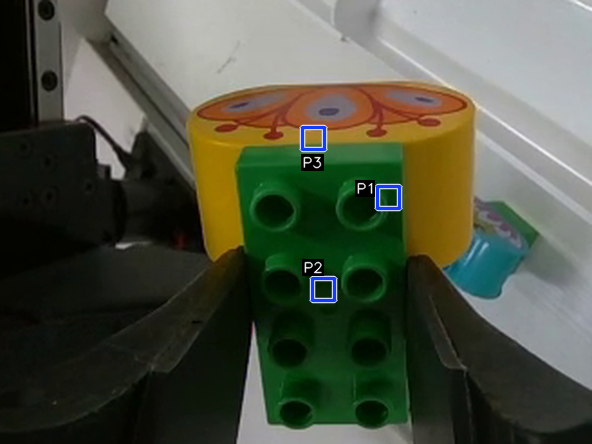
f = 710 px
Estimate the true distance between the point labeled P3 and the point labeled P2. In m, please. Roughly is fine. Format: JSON {"answer_m": 0.03}
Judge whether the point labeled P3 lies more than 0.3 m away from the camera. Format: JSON {"answer": false}
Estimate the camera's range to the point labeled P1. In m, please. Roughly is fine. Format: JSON {"answer_m": 0.13}
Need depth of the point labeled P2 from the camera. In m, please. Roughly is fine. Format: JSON {"answer_m": 0.14}
